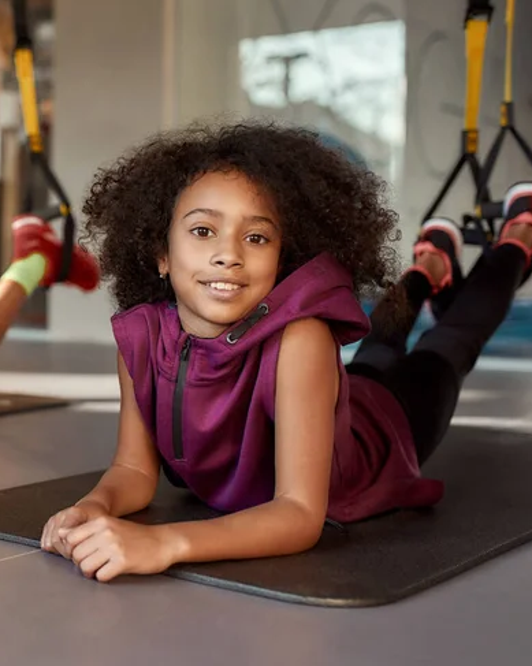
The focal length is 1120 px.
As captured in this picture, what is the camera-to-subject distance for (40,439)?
2503mm

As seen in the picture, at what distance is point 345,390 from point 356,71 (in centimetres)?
332

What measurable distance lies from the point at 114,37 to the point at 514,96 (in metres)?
2.18

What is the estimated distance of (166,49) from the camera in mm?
5309

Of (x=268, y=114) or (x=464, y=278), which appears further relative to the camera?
(x=268, y=114)

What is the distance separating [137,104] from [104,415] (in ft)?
9.14

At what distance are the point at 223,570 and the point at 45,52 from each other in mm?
4941

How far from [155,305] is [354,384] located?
413 millimetres

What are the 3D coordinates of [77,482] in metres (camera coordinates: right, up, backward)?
(-0.33, -0.26, -1.95)

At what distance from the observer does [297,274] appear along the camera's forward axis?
1466mm

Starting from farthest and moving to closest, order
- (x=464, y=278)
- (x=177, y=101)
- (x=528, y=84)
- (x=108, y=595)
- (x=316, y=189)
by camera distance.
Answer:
(x=177, y=101), (x=528, y=84), (x=464, y=278), (x=316, y=189), (x=108, y=595)

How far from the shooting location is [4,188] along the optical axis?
617 cm

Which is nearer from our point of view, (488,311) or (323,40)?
(488,311)

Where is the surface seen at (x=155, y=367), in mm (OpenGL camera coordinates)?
(-153, -47, -1555)

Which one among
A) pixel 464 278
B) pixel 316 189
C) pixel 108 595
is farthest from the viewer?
pixel 464 278

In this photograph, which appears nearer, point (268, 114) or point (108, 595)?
point (108, 595)

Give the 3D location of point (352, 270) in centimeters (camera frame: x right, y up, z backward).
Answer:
(12, 9, -158)

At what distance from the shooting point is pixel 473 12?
2.50m

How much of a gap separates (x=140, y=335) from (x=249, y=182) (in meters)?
0.27

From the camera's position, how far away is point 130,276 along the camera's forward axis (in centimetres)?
169

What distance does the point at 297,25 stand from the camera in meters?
4.80

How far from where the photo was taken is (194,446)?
1543 millimetres

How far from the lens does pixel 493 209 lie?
102 inches
